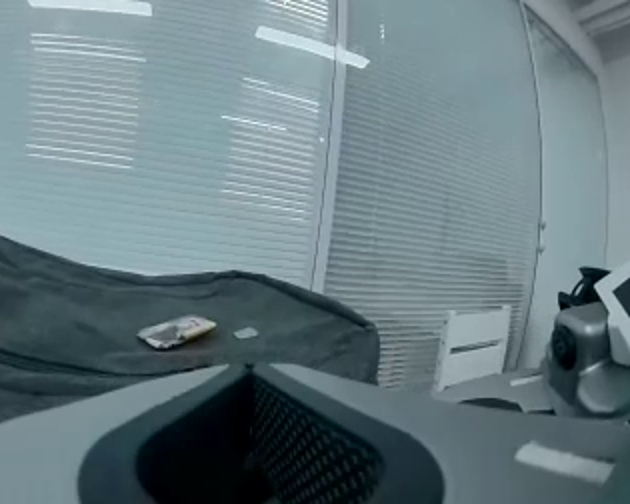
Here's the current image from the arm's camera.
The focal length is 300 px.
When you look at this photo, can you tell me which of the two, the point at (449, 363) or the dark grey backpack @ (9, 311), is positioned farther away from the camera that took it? The point at (449, 363)
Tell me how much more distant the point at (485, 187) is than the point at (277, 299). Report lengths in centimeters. Approximately 75.6 cm
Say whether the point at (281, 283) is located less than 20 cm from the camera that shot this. No
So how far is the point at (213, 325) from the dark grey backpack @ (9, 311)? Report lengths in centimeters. Approximately 17.9 cm
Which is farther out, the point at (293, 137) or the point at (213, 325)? The point at (293, 137)
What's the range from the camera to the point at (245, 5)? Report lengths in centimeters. Approximately 68.1 cm
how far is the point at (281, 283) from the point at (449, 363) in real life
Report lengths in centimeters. Approximately 81.0 cm
